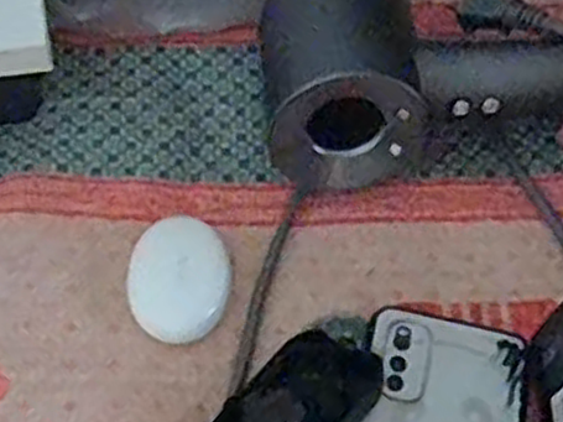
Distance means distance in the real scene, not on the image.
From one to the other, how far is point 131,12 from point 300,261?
0.559 feet

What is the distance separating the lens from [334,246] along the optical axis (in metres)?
0.462

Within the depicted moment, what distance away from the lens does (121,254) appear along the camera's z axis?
0.443 metres

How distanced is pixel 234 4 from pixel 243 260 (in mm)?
147

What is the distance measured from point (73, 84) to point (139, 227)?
9.7 cm

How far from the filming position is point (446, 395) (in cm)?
42.0

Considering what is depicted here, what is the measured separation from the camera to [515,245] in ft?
1.536

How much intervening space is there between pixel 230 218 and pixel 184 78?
0.308ft

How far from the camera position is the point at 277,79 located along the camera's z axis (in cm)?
49.7

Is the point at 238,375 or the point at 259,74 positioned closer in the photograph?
the point at 238,375

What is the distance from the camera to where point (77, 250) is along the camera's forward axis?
43.7 centimetres

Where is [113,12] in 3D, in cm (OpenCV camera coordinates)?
(-9.4, -11.0, 49.8)

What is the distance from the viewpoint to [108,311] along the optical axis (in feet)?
1.401

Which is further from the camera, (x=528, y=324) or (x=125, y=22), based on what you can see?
(x=125, y=22)

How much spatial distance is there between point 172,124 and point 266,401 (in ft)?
0.552

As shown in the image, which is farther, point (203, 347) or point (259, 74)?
point (259, 74)

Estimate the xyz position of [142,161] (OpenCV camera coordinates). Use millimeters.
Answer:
(-73, -26, 468)

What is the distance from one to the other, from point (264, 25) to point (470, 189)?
14.3 cm

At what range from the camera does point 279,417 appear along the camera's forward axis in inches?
15.46

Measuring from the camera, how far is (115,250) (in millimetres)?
443

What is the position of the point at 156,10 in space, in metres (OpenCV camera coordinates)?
(-0.070, -0.112, 0.501)
